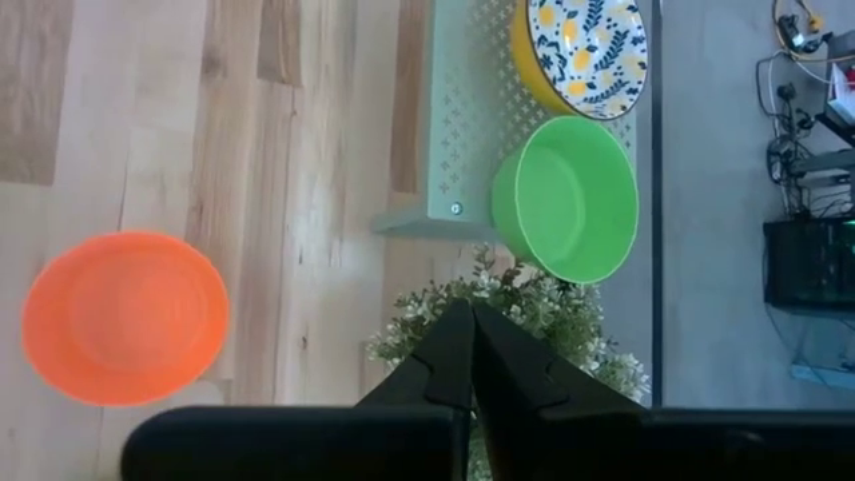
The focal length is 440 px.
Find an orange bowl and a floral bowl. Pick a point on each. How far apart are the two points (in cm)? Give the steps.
Orange bowl: pixel (126, 306), depth ~ 32.9 cm
Floral bowl: pixel (577, 38), depth ~ 35.6 cm
Offset in the image plane ~ 41.5 cm
Depth offset = 35.6 - 32.9 = 2.7 cm
Distance = sqrt(offset in the image plane**2 + depth offset**2) = sqrt(41.5**2 + 2.7**2) = 41.6 cm
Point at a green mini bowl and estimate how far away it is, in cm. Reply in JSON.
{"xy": [565, 191], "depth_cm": 35.5}
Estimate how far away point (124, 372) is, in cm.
32.3
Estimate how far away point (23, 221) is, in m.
0.306
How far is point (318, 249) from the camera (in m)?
0.402
